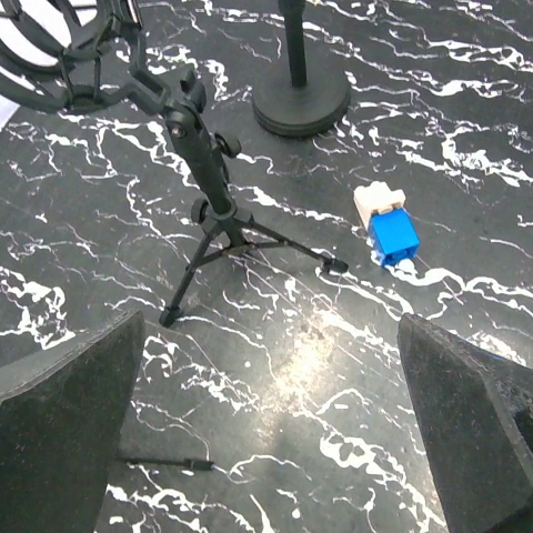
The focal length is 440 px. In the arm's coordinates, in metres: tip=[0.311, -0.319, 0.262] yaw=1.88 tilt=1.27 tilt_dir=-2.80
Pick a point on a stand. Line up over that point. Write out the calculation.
Stand: at (300, 100)
Where the gripper would land: (304, 401)
Error right in the image ≈ 0.003 m
Error up in the image ≈ 0.309 m
Image right, in the arm's axes = (cos(yaw), sin(yaw)) = (cos(1.88), sin(1.88)) = (-0.304, 0.953)
Image up, in the arm's axes = (-sin(yaw), cos(yaw)) = (-0.953, -0.304)
Move = error right · image right + error up · image up = 0.003 · (-0.304, 0.953) + 0.309 · (-0.953, -0.304) = (-0.295, -0.091) m
Goal = tip + move = (0.311, -0.319) + (-0.295, -0.091) = (0.016, -0.410) m
Length of the move = √((-0.295)² + (-0.091)²) = 0.309 m
Lined up before moving (within 0.02 m)? 0.309 ≥ 0.02, so no
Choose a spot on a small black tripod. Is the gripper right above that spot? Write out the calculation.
Small black tripod: at (219, 215)
Where the gripper would land: (304, 401)
Error right in the image ≈ -0.061 m
Error up in the image ≈ 0.133 m
Image right, in the arm's axes = (cos(yaw), sin(yaw)) = (cos(1.88), sin(1.88)) = (-0.304, 0.953)
Image up, in the arm's axes = (-sin(yaw), cos(yaw)) = (-0.953, -0.304)
Move = error right · image right + error up · image up = -0.061 · (-0.304, 0.953) + 0.133 · (-0.953, -0.304) = (-0.108, -0.099) m
Goal = tip + move = (0.311, -0.319) + (-0.108, -0.099) = (0.203, -0.418) m
Length of the move = √((-0.108)² + (-0.099)²) = 0.147 m
Lined up (within 0.02 m)? 0.147 ≥ 0.02, so no
